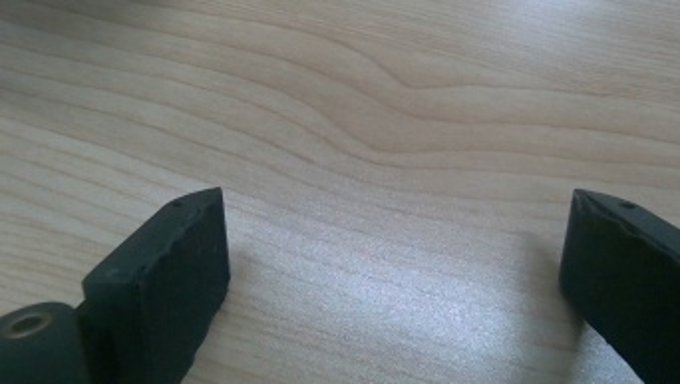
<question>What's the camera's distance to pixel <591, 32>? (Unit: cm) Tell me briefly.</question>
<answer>The camera is separated from pixel <591, 32> by 14.1 centimeters.</answer>
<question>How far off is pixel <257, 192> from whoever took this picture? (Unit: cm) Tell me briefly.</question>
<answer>Pixel <257, 192> sits 11.7 centimeters from the camera.</answer>
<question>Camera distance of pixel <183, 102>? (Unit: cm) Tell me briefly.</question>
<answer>In this image, the depth of pixel <183, 102> is roughly 13.2 centimeters.</answer>
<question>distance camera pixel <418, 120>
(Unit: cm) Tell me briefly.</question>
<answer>The depth of pixel <418, 120> is 12.6 centimeters.</answer>
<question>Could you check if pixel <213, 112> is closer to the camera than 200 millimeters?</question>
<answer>Yes.</answer>
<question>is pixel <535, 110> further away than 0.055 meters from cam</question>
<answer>Yes.</answer>
